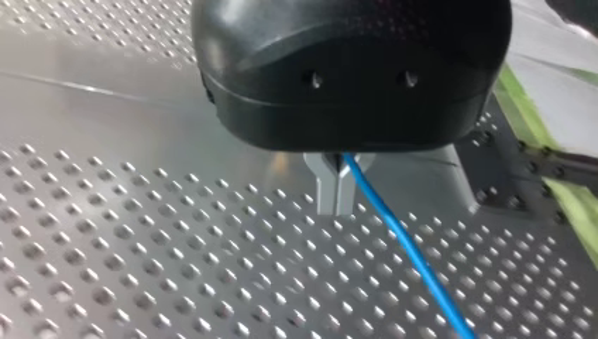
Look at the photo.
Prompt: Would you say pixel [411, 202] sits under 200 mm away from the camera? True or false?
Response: false

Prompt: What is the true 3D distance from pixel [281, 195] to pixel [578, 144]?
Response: ~35.4 cm

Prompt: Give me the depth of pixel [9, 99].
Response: ~29.1 cm

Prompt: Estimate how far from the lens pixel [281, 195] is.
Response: ~30.1 cm

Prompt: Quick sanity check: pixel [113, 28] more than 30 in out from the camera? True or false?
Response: false

